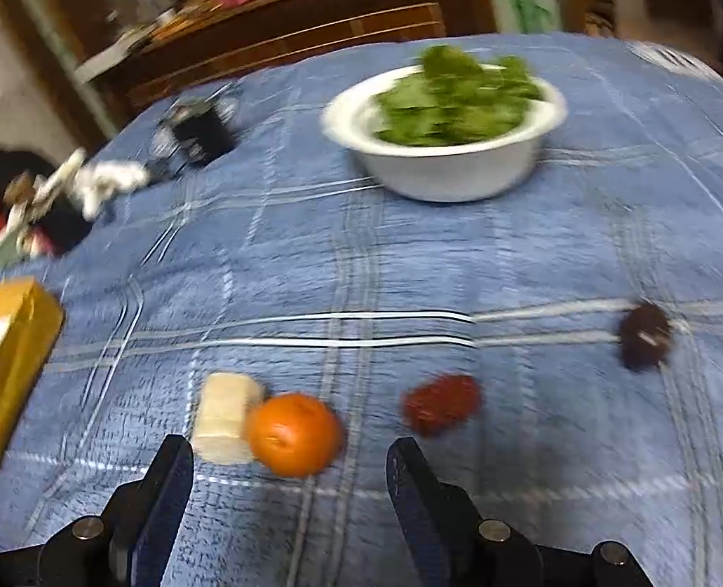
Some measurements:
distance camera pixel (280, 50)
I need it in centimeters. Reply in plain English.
Pixel (280, 50) lies at roughly 98.6 cm from the camera.
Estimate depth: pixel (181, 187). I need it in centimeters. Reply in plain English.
Pixel (181, 187) appears at a camera distance of 35.3 cm.
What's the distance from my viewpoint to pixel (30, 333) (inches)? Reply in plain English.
Along the camera's viewing axis, pixel (30, 333) is 9.3 in out.
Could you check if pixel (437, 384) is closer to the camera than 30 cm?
Yes.
